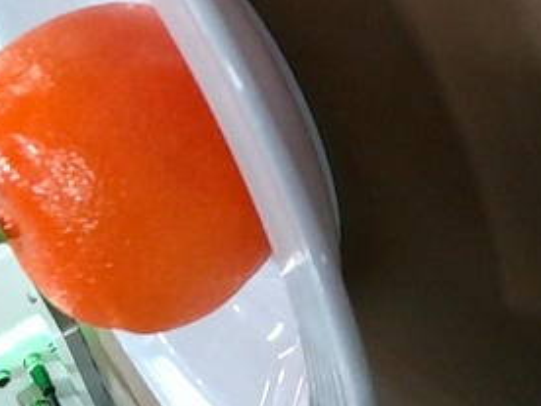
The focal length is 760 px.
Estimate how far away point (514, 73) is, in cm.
11.2
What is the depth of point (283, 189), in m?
0.103
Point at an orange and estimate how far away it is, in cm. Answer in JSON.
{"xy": [112, 183], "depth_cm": 14.2}
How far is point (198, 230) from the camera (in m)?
0.148
